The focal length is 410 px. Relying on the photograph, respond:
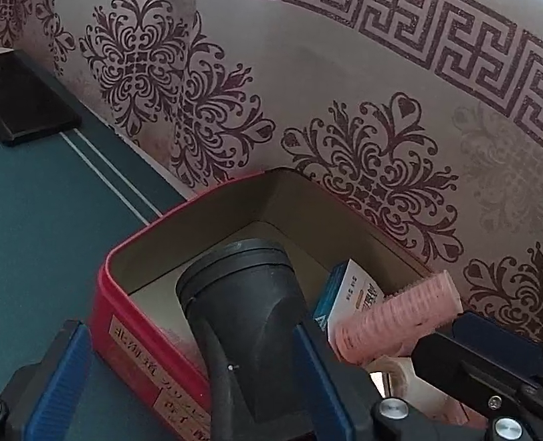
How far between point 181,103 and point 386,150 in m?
0.14

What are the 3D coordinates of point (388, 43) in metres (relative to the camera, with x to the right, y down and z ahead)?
(0.071, -0.101, 0.217)

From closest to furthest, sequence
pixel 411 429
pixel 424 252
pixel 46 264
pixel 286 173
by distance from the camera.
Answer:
pixel 411 429 → pixel 46 264 → pixel 424 252 → pixel 286 173

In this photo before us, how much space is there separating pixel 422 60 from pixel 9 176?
29.2 cm

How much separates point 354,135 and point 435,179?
0.06 meters

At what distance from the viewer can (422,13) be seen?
0.20m

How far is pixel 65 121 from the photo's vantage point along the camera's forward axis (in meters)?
0.32

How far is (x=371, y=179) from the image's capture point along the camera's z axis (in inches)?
10.71

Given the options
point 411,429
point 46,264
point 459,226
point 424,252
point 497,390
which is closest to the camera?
point 411,429

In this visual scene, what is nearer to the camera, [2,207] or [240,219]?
[2,207]

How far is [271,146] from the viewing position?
302 mm

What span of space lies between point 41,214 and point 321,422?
24.1 cm

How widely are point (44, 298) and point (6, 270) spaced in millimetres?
32

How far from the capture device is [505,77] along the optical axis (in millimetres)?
189

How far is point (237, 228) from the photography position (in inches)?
12.22

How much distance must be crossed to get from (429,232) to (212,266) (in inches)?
6.71

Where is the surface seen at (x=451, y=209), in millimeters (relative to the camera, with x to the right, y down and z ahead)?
(117, -7, 248)

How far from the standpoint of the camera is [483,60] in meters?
0.19

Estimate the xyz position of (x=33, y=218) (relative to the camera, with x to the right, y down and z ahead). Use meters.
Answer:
(-0.160, -0.002, 0.245)

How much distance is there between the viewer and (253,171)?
0.30 metres

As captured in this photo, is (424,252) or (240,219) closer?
(424,252)

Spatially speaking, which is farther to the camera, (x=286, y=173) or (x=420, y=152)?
(x=286, y=173)

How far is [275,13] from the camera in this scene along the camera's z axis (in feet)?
0.75
